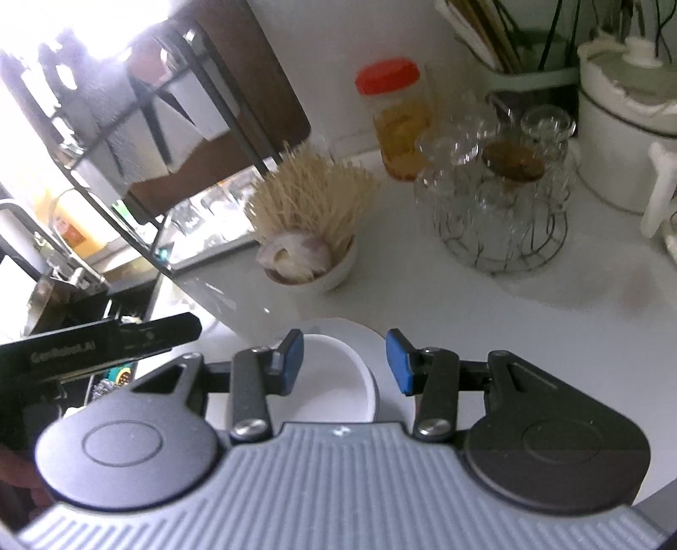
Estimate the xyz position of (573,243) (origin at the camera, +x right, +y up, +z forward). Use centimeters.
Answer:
(27.4, 1.9, 29.6)

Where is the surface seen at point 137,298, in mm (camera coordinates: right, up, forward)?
(-479, -91, 615)

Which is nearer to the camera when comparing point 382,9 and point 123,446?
point 123,446

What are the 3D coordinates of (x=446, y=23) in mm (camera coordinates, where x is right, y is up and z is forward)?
(152, 347, 345)

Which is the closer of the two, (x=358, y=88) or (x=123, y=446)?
(x=123, y=446)

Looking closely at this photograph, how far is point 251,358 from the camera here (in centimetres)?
8.8

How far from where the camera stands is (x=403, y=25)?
35.6cm

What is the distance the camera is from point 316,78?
0.425 m

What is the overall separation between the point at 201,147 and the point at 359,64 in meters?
0.265

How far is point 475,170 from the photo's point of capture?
257 millimetres

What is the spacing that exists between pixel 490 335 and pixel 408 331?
8.6cm

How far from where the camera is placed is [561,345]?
0.241m

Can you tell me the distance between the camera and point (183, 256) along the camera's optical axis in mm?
537

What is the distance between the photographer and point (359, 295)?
36.7 centimetres

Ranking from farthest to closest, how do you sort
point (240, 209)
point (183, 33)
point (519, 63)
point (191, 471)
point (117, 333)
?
point (240, 209)
point (519, 63)
point (183, 33)
point (117, 333)
point (191, 471)

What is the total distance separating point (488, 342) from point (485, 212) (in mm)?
125

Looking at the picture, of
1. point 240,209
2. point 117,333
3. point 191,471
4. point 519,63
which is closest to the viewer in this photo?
point 191,471

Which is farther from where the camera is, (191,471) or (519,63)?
(519,63)

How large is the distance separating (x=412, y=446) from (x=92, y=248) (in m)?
0.975

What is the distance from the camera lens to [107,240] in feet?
2.346

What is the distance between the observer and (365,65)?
407 millimetres

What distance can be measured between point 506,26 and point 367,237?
0.375 meters

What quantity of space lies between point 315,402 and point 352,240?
173 millimetres
